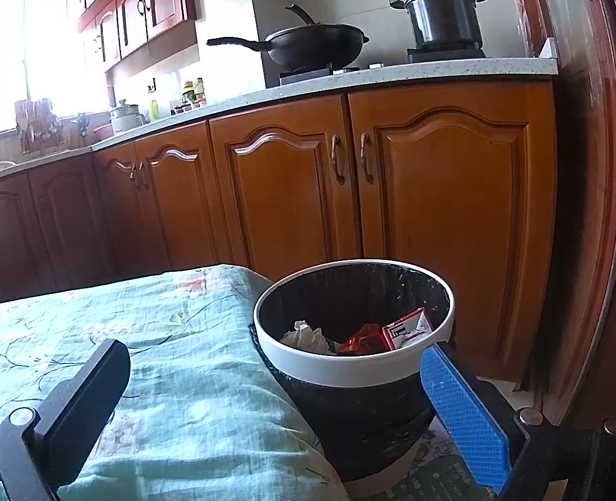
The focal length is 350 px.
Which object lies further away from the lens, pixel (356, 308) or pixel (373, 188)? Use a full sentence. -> Between pixel (356, 308) and pixel (373, 188), the object deeper in the scene is pixel (373, 188).
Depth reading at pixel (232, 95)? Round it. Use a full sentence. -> In camera coordinates, pixel (232, 95) has a depth of 126 cm.
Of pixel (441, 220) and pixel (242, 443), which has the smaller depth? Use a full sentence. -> Of pixel (242, 443) and pixel (441, 220), the one nearer the lens is pixel (242, 443).
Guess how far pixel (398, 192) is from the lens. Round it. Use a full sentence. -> Relative to the camera, pixel (398, 192) sits at a depth of 76 cm.
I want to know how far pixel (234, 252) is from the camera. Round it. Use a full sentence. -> The photo places pixel (234, 252) at a depth of 112 cm.
